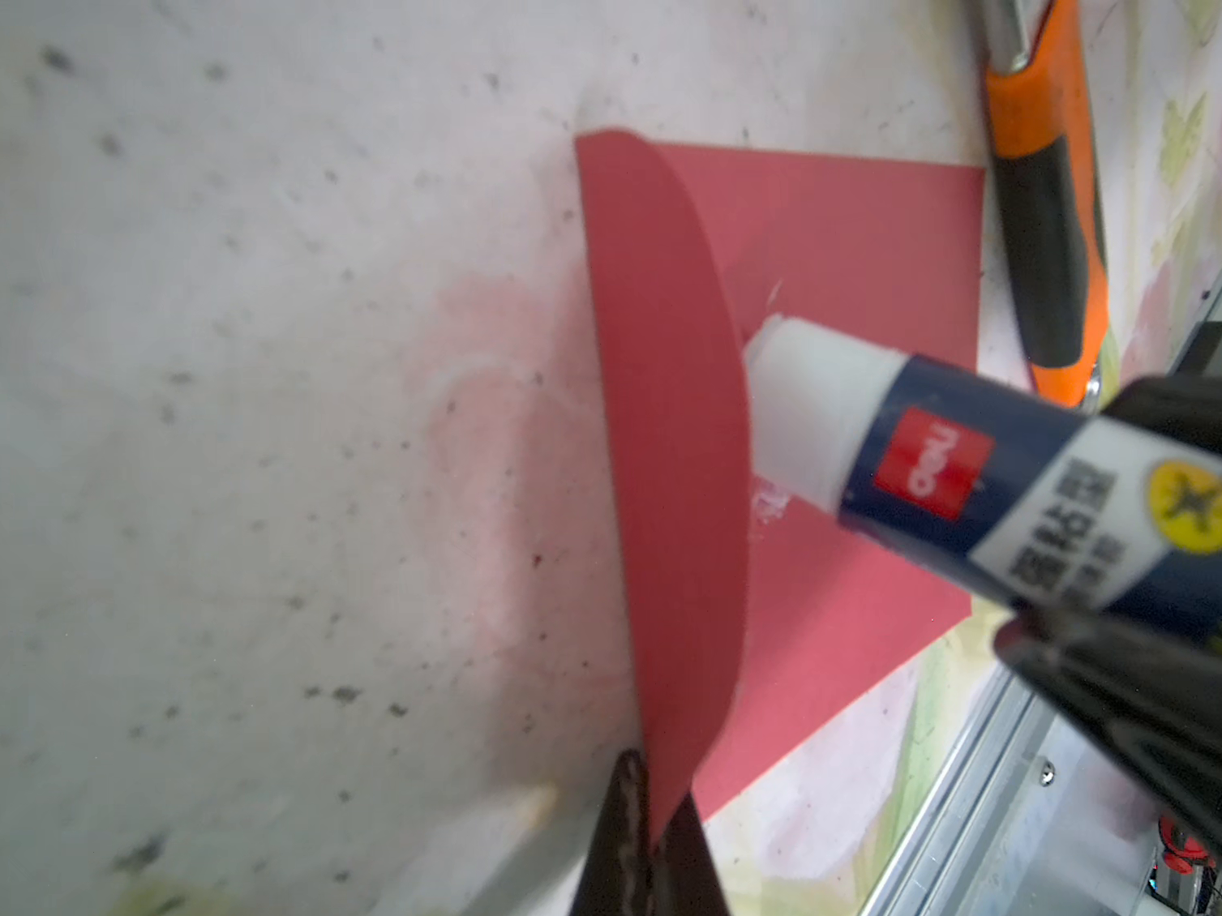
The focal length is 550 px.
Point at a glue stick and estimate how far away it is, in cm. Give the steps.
Position in the image: (1044, 504)
Opposite edges: (1070, 607), (1129, 425)
Apparent size = sqrt((1129 - 1070)^2 + (607 - 425)^2) = 191 px
Real size: about 2.0 cm
Distance from the camera = focal length * real size / apparent size = 550 * 2.0 / 191 = 5.8 cm
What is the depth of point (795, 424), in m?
0.074
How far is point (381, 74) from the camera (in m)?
0.057
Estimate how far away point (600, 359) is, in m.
0.078
